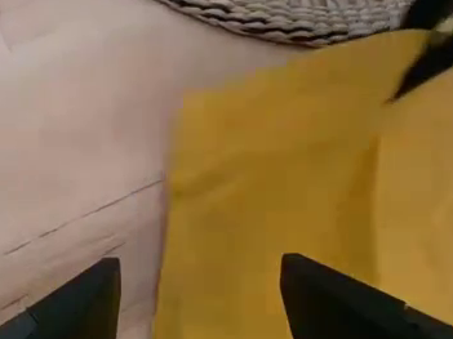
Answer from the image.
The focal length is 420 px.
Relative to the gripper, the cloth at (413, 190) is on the right.
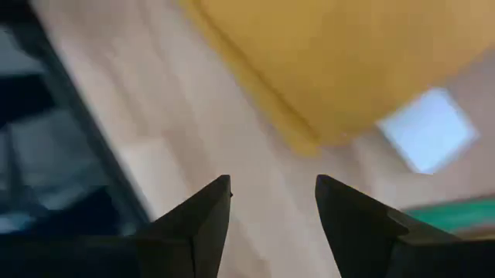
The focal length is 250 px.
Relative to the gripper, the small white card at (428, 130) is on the right.
